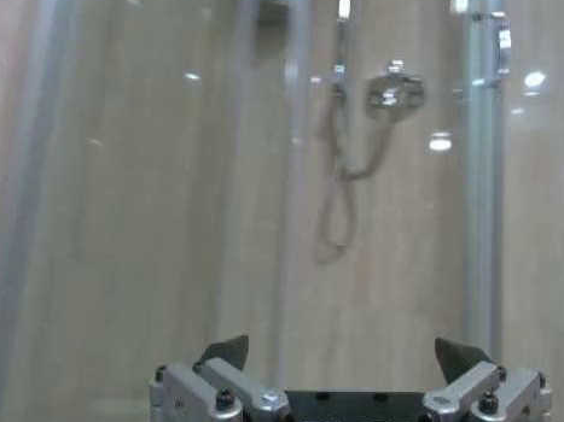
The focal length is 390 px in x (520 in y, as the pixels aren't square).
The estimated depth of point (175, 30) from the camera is 69.6 cm.
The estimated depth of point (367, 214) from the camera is 132.4 cm.
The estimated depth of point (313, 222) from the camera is 137.2 cm.
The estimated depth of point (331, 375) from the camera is 125.9 cm.
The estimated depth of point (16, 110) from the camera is 70.1 cm.
